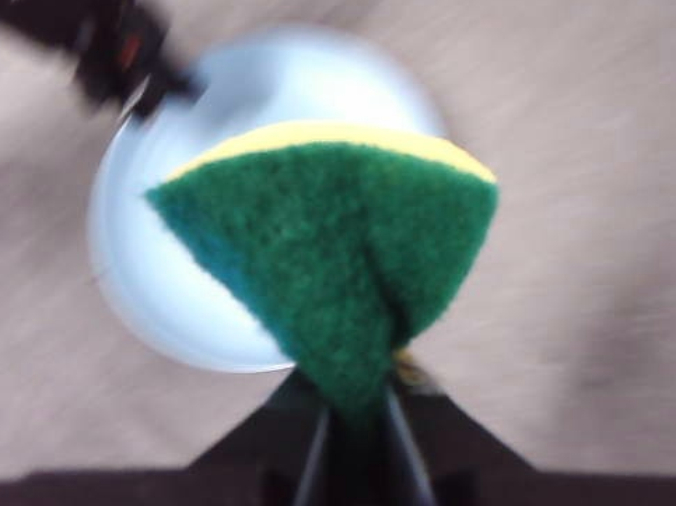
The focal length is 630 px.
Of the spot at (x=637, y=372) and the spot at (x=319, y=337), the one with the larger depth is the spot at (x=637, y=372).
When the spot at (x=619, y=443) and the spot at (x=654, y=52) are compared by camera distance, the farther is the spot at (x=654, y=52).
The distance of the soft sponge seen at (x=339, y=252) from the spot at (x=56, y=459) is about 0.323 metres.
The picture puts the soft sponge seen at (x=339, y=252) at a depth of 0.098 metres.
